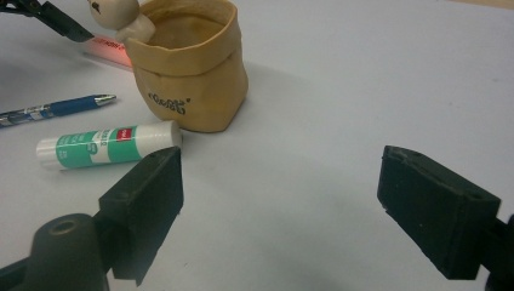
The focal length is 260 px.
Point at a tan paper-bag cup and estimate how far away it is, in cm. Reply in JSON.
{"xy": [189, 73], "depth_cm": 15.8}
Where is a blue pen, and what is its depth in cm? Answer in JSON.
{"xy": [61, 108], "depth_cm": 22.8}
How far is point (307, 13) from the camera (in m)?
0.302
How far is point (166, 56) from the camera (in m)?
0.151
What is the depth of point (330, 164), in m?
0.183
